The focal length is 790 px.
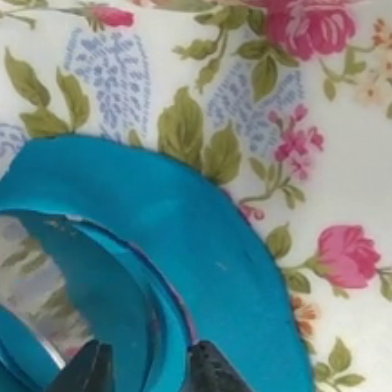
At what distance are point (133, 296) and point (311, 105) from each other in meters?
0.066

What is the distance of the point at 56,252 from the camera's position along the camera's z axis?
192 mm

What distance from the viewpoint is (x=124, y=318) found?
19.3 centimetres

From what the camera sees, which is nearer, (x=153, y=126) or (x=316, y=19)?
(x=316, y=19)

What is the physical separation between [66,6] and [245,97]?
44 mm

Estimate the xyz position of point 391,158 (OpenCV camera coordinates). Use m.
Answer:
(0.040, -0.007, 0.165)

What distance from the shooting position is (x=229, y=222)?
0.185 m

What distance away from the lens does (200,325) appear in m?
0.198

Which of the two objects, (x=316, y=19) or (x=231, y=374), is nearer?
(x=231, y=374)

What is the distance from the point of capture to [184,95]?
179mm

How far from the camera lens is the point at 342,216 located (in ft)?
0.572

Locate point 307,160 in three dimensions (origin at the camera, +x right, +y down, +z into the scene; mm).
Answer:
(24, -7, 173)

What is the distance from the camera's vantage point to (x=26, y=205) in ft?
0.680

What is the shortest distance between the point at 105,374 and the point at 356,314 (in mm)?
73

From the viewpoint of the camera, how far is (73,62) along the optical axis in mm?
188

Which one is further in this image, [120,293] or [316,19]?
[120,293]
